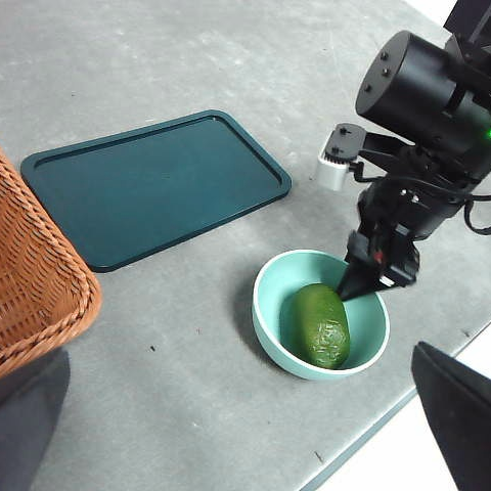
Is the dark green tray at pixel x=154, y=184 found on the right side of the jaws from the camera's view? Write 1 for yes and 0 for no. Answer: 0
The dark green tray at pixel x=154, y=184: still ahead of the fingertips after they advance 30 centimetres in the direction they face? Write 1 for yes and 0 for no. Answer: 1
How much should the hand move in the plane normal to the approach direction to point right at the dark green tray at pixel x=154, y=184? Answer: 9.6 centimetres to the left; 4.2 centimetres down
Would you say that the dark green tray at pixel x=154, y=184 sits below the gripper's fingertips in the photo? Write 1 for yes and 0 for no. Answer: 0
